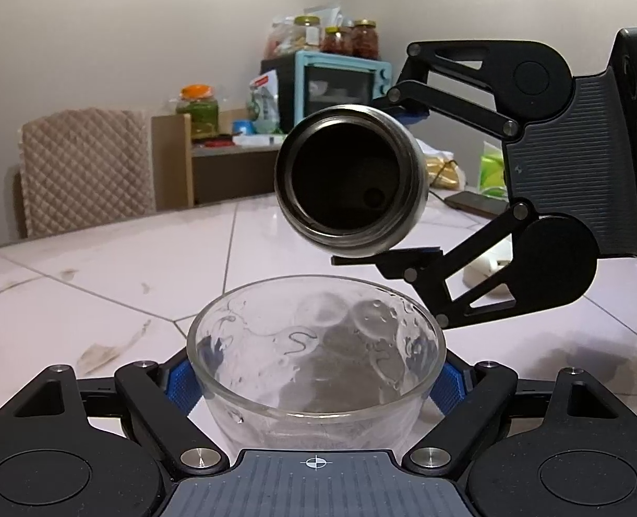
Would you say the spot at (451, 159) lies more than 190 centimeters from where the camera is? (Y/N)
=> N
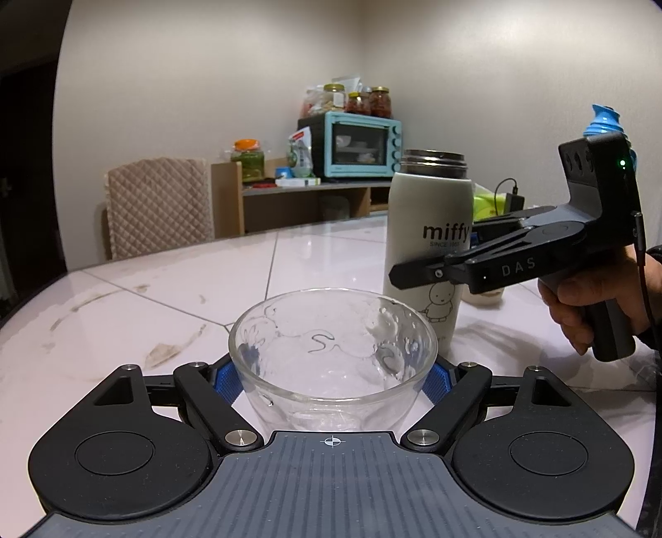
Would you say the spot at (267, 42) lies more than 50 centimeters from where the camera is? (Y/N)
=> Y
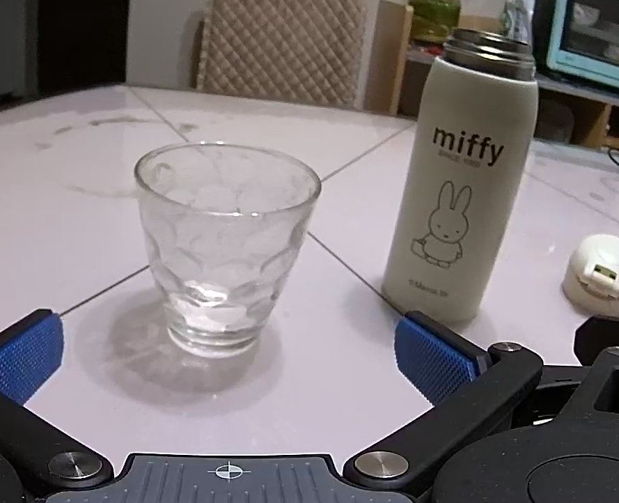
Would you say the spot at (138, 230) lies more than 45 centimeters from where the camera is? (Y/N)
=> N
